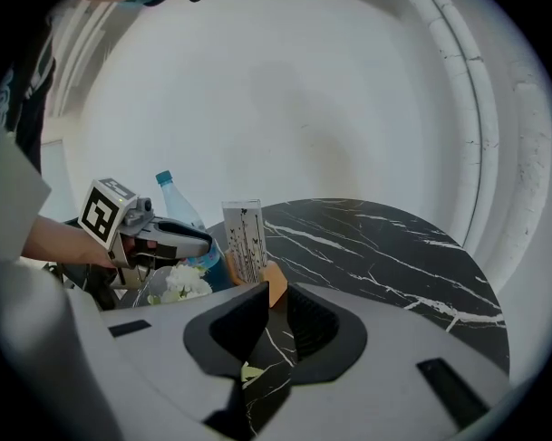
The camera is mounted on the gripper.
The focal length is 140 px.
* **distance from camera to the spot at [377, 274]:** 6 in
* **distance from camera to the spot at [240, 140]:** 20 in
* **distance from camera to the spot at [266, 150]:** 20 in
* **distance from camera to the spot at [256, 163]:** 21 in
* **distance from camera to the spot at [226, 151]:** 21 in
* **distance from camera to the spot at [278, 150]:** 20 in
